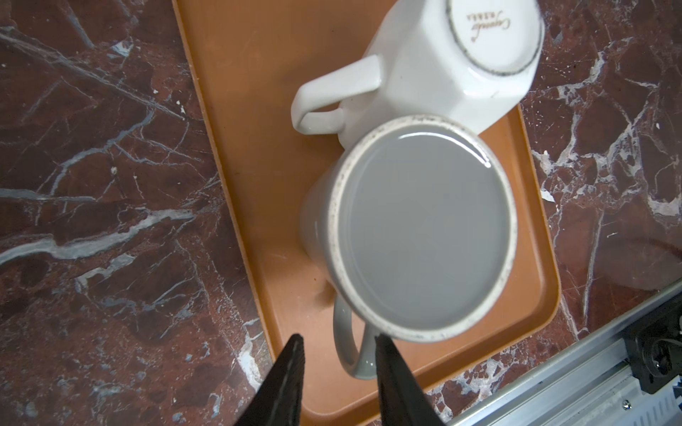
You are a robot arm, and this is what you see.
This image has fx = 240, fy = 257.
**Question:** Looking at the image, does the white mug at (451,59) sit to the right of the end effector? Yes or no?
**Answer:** Yes

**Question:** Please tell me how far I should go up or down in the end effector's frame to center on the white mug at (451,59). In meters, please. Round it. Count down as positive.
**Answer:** -0.10

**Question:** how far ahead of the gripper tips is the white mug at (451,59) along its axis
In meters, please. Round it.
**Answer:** 0.05

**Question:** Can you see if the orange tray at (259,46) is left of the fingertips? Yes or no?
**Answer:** Yes

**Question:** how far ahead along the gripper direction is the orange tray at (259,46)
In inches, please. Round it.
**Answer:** 6

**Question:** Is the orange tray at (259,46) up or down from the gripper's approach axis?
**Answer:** up

